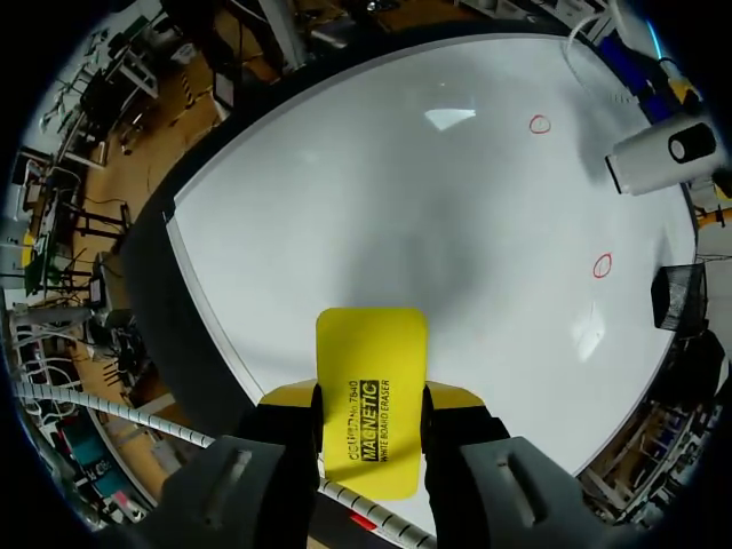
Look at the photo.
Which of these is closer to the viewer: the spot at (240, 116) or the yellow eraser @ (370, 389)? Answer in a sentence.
Of the two, the spot at (240, 116) and the yellow eraser @ (370, 389), the one nearest the camera is the yellow eraser @ (370, 389).

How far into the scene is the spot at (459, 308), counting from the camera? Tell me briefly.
From the lens, the spot at (459, 308) is about 17.1cm away.

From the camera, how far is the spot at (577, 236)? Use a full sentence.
The camera's distance to the spot at (577, 236) comes out to 16.5cm.

